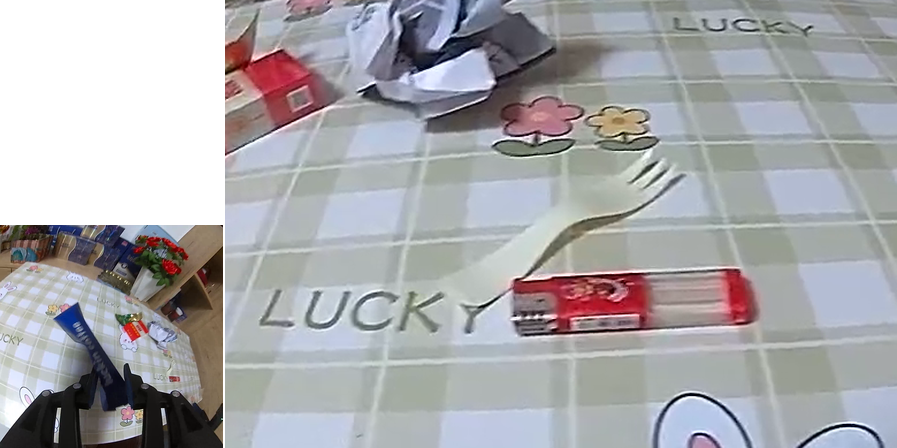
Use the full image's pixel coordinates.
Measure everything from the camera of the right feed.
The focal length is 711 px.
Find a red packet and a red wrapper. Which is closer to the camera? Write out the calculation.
Red packet: at (237, 108), depth: about 35.8 cm
Red wrapper: at (628, 304), depth: about 24.0 cm
Comparison: 24.0 < 35.8
Closer to the camera: red wrapper
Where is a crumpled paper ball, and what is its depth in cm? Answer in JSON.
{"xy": [455, 43], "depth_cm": 33.3}
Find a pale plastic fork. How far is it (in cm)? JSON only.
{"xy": [562, 223], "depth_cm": 28.2}
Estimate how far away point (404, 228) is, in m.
0.301
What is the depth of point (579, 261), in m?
0.271
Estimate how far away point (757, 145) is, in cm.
31.2
